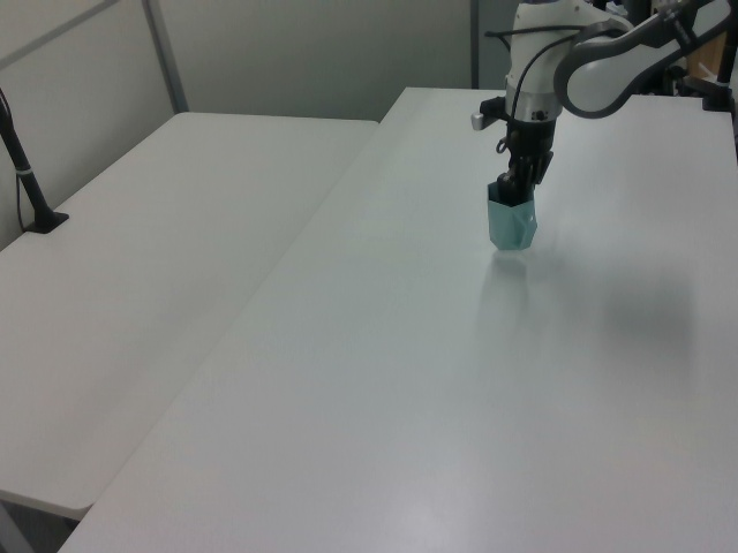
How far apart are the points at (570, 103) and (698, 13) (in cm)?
18.0
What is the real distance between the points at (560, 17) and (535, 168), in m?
0.265
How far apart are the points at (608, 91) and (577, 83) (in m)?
0.041
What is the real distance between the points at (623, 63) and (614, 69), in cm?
1.3
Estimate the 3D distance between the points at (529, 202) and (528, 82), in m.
0.240
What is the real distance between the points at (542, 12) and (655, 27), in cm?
16.3
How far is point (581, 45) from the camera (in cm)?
93.5
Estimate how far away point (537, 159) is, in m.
1.153
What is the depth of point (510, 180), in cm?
112.4
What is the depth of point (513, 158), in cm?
113.1
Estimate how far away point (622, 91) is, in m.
0.914
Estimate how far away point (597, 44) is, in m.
0.918
